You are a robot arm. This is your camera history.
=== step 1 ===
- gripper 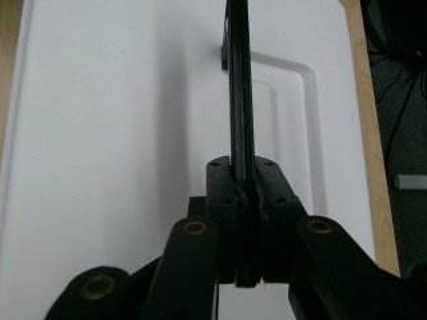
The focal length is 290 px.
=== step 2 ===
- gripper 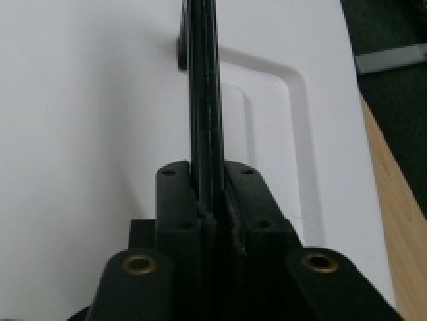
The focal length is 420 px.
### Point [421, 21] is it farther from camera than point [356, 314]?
yes

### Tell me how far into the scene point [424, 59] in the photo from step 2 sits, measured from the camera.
around 1.58 m

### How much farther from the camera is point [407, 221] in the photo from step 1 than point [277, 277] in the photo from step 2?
1.18 m

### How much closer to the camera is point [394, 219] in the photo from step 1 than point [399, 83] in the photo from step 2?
0.29 m

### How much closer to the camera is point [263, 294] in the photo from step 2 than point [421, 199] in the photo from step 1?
1.22 m

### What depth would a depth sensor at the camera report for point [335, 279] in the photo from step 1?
around 0.05 m

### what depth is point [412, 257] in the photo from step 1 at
around 1.24 m

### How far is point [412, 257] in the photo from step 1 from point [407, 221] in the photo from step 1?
around 0.15 m

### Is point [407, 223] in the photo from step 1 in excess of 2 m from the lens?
no

